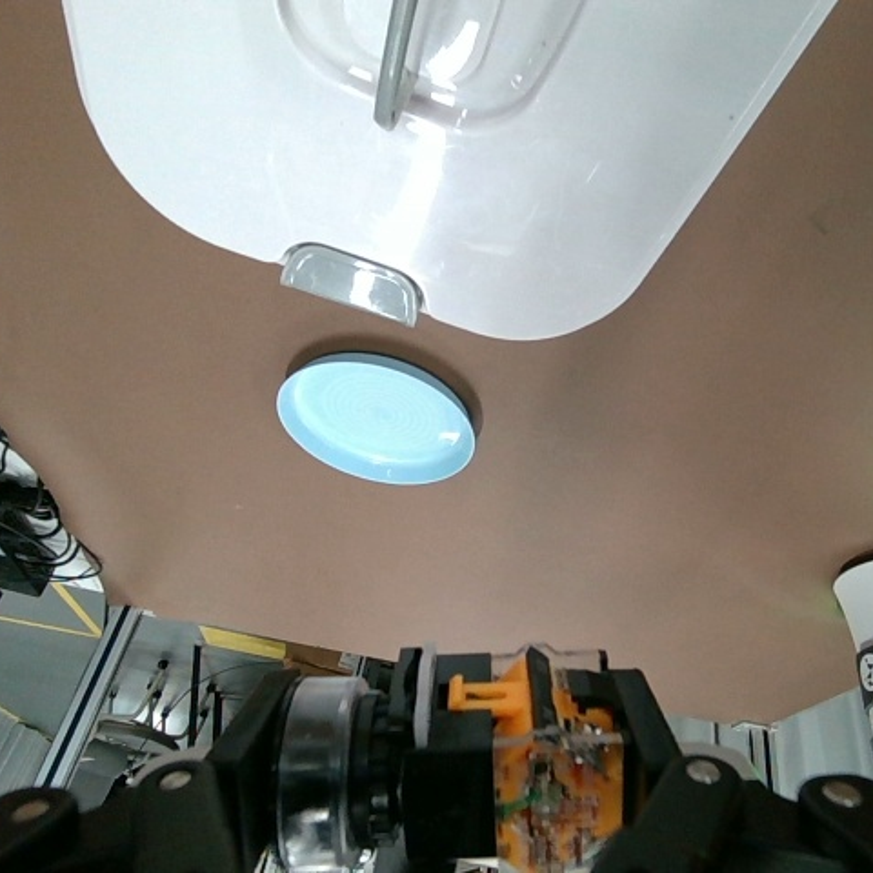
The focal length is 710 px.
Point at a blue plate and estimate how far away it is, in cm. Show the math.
Location: (373, 417)
Edges: (282, 386), (474, 450)
Span in the image = √((474 - 282)² + (450 - 386)²) = 202 px
Actual span ≈ 18.1 cm
Depth = focal length × actual span / span in the image = 710 × 18.1 / 202 = 63.6 cm
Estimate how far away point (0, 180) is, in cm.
49.2
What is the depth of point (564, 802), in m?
0.12
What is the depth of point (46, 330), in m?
0.62
